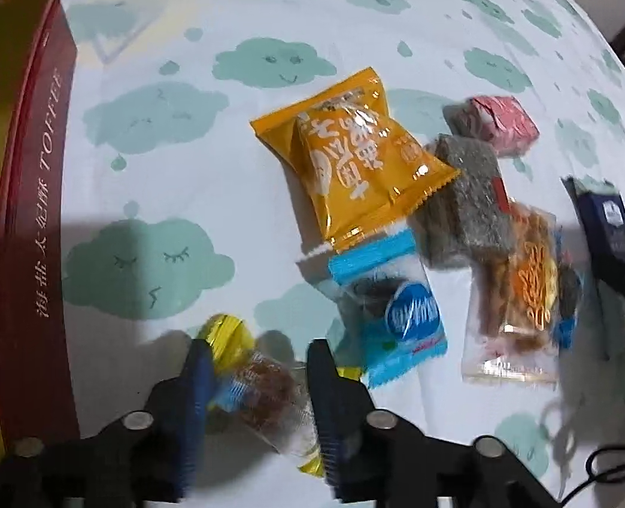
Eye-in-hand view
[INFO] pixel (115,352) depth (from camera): 124 mm
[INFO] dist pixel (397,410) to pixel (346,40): 208 mm
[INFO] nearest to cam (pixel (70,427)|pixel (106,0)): Pixel (70,427)
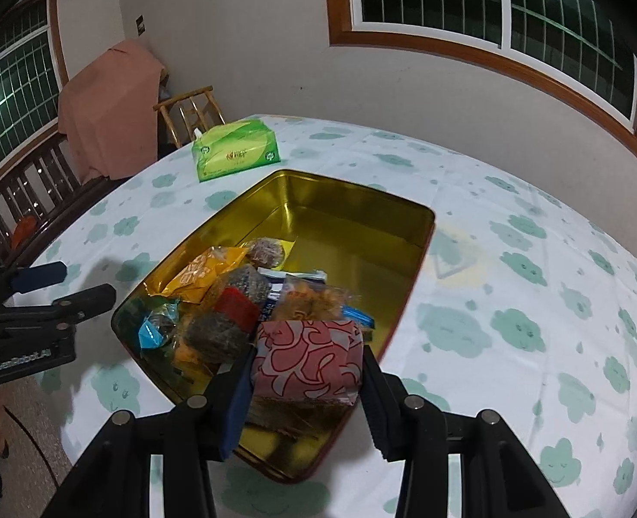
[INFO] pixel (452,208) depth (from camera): 310 mm
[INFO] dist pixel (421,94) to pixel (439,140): 212 mm
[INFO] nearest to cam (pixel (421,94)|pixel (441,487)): Pixel (441,487)
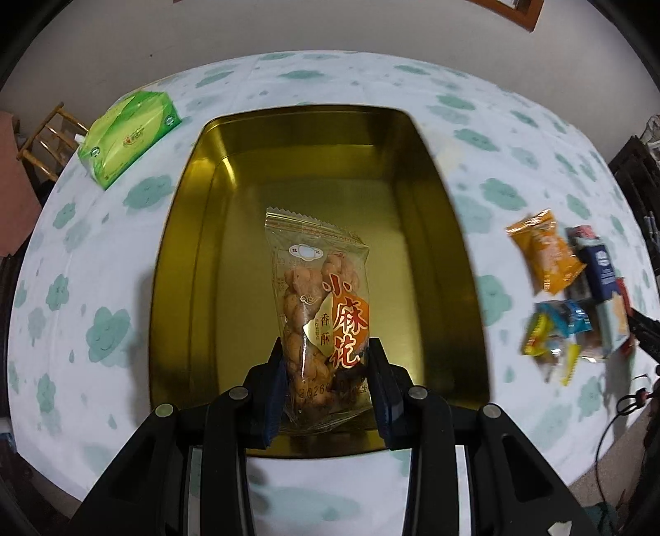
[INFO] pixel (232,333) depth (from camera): 157 mm
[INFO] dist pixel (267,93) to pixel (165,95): 136 mm
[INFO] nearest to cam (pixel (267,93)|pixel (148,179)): Pixel (148,179)
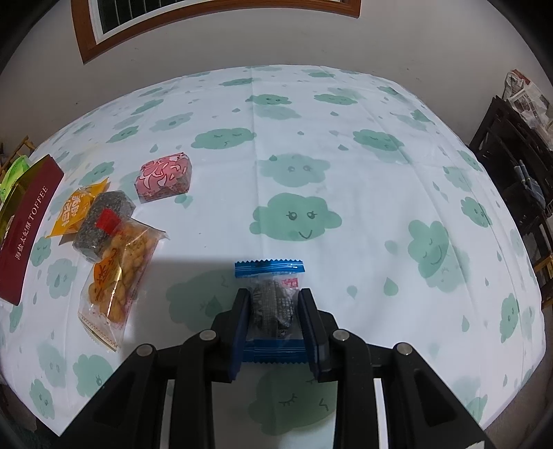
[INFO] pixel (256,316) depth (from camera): 108 mm
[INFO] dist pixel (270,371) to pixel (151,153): 250 mm
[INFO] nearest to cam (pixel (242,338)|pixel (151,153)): Pixel (242,338)
